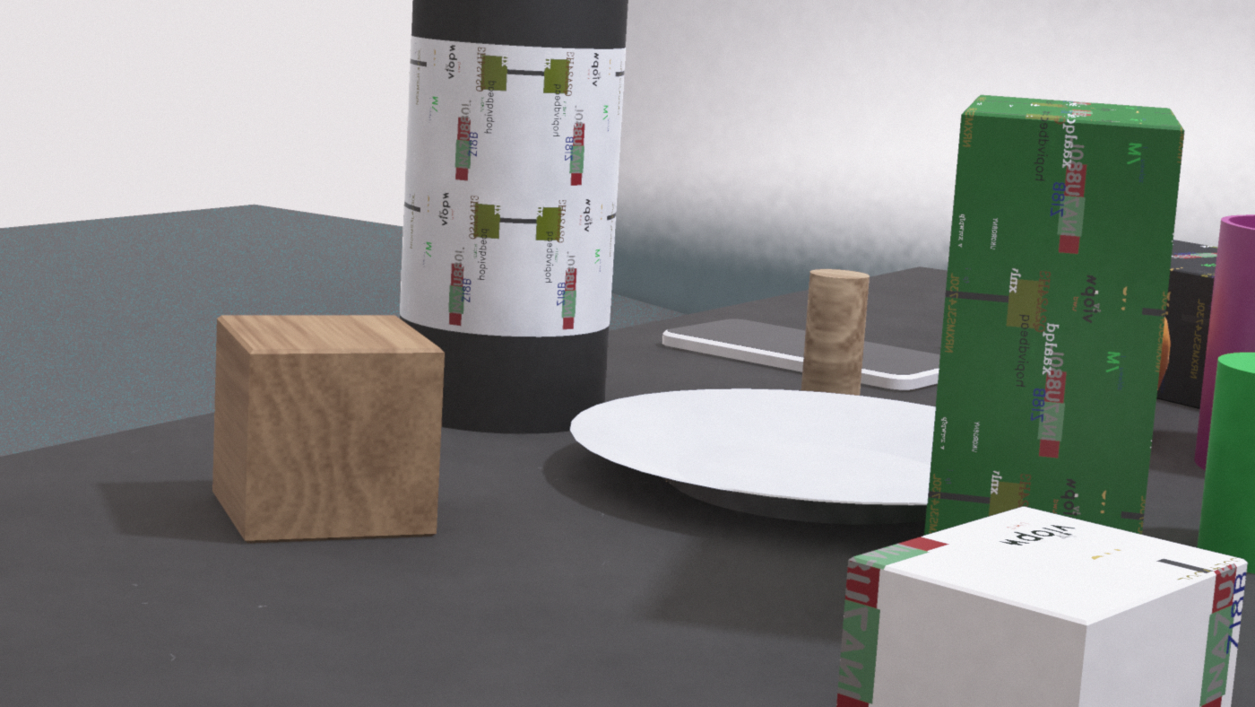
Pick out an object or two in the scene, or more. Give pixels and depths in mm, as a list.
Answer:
- box (1054,310): 612 mm
- cylinder (835,331): 923 mm

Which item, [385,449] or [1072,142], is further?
[385,449]

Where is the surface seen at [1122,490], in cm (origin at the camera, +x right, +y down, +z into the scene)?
(14.2, 3.9, 61.6)

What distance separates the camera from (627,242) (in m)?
5.563

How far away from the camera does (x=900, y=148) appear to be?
15.379ft

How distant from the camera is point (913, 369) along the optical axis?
3.347 feet

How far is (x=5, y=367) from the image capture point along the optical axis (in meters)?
4.248

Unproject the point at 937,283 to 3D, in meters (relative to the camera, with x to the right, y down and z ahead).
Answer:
(0.196, -0.044, 1.363)

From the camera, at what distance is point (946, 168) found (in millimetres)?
4573

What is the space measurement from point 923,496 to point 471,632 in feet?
0.769

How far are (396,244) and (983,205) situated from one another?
5.742 meters

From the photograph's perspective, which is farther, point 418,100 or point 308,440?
point 418,100

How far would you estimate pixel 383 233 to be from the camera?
21.346 ft

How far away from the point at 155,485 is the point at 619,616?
0.204 meters

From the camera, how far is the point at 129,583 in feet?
2.109

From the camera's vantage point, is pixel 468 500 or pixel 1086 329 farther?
pixel 468 500

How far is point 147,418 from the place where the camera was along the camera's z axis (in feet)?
12.736

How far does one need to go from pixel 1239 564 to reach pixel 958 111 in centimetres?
407.5
